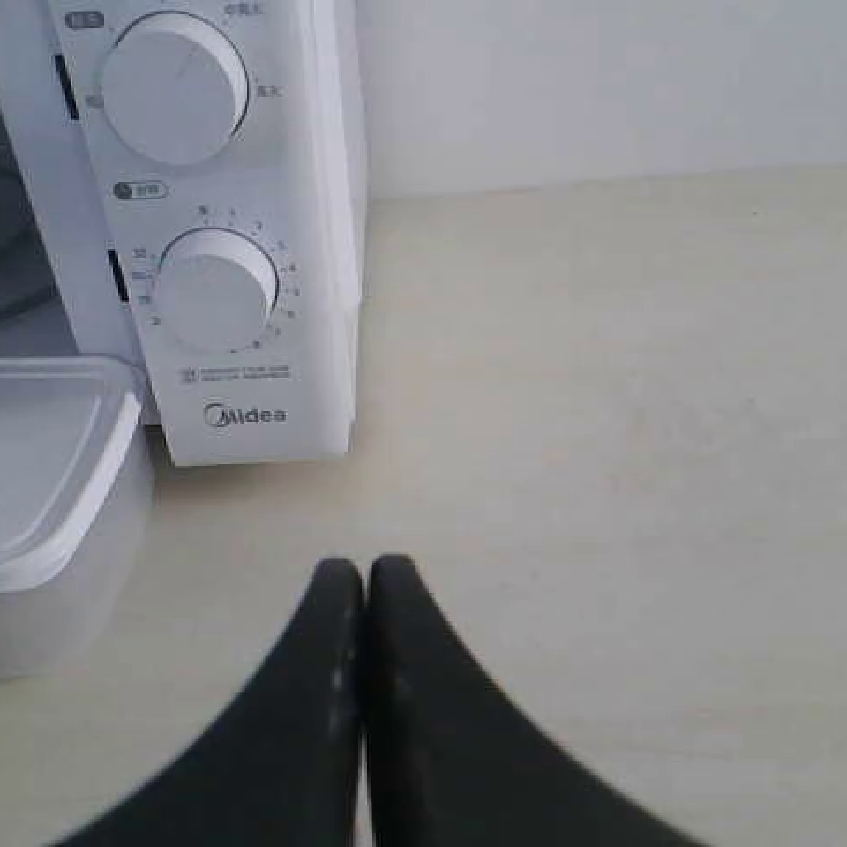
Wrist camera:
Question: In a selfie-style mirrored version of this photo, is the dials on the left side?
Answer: No.

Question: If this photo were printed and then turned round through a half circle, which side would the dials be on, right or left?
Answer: Right.

